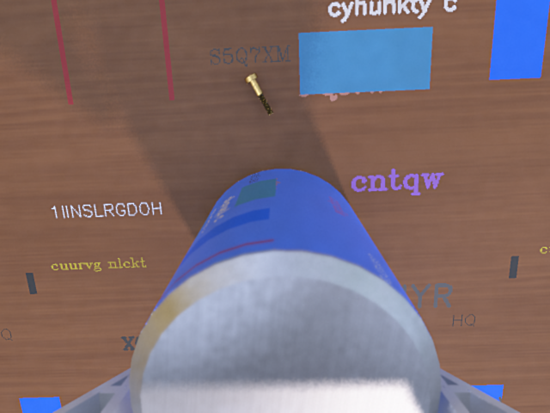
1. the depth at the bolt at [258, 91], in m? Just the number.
0.178
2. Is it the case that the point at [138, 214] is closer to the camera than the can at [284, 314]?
Nope
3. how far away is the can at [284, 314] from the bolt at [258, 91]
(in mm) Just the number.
116
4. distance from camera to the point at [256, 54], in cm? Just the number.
17.8
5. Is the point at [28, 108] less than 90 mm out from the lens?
Nope
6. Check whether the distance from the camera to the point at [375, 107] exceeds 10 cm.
Yep
